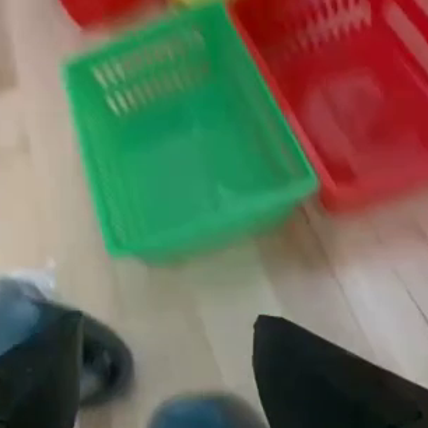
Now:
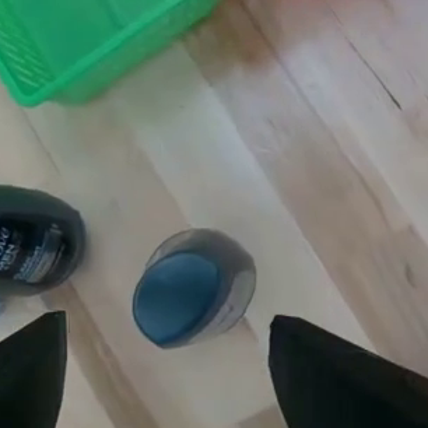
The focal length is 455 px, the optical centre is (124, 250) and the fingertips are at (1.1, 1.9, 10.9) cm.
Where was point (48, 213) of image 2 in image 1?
[104, 341]
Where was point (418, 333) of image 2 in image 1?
out of view
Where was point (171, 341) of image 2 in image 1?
out of view
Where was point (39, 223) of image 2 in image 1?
[94, 346]
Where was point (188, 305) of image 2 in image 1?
out of view
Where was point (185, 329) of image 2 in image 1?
out of view
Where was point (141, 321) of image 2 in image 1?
out of view
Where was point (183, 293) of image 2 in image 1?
out of view
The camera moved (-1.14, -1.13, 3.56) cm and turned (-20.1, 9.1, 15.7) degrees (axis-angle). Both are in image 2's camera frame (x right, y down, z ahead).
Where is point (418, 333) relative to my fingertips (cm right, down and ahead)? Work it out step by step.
In image 1: out of view, so can't triangulate
Depth by eye ≈ 20.7 cm
Right of the camera = (x − centre x) × depth / focal length = (418 − 124) × 20.7 / 455 = 13.4 cm
Down from the camera = (y − centre y) × depth / focal length = (333 − 250) × 20.7 / 455 = 3.8 cm
Offset = (right, down, depth) − fingertips = (13.4, 3.8, 20.7) − (1.1, 1.9, 10.9) = (12.3, 1.9, 9.8) cm
Is that point where the fingertips would close? no
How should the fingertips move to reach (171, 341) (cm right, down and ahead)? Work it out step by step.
In image 1: out of view, so can't triangulate
Depth by eye ≈ 12.5 cm
Right of the camera = (x − centre x) × depth / focal length = (171 − 124) × 12.5 / 455 = 1.3 cm
Down from the camera = (y − centre y) × depth / focal length = (341 − 250) × 12.5 / 455 = 2.5 cm
Offset = (right, down, depth) − fingertips = (1.3, 2.5, 12.5) − (1.1, 1.9, 10.9) = (0.2, 0.6, 1.6) cm
Is that point where the fingertips would close? maybe
